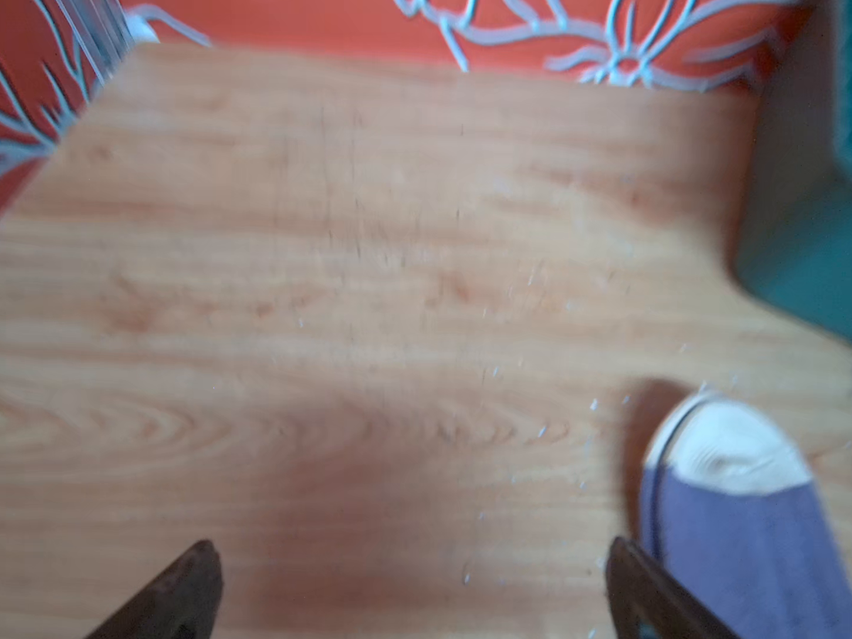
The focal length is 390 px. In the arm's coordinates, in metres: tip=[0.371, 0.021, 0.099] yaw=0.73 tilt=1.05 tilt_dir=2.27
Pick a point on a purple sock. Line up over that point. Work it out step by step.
Purple sock: at (734, 528)
Where the gripper would land: (397, 584)
Error right in the image ≈ 0.146 m
Error up in the image ≈ 0.017 m
Image right, in the arm's axes = (cos(yaw), sin(yaw)) = (cos(0.73), sin(0.73)) = (0.745, 0.667)
Image up, in the arm's axes = (-sin(yaw), cos(yaw)) = (-0.667, 0.745)
Move = error right · image right + error up · image up = 0.146 · (0.745, 0.667) + 0.017 · (-0.667, 0.745) = (0.097, 0.110) m
New position = tip + move = (0.371, 0.021) + (0.097, 0.110) = (0.468, 0.131) m
Length of the move = √(0.097² + 0.110²) = 0.147 m
Lined up already (within 0.02 m)? 0.147 ≥ 0.02, so no
